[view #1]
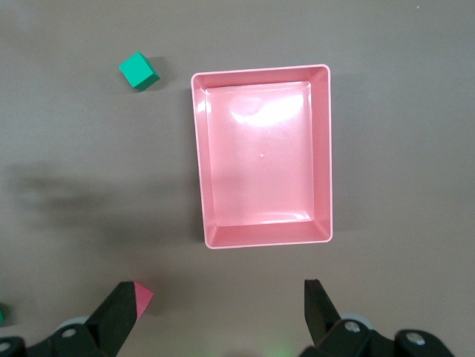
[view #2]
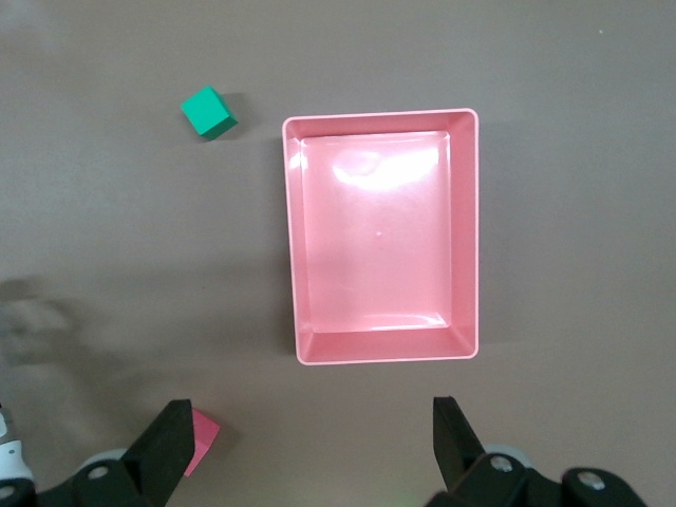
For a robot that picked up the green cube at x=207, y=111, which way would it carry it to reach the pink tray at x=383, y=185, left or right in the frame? right
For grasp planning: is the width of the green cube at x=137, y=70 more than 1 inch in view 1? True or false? true
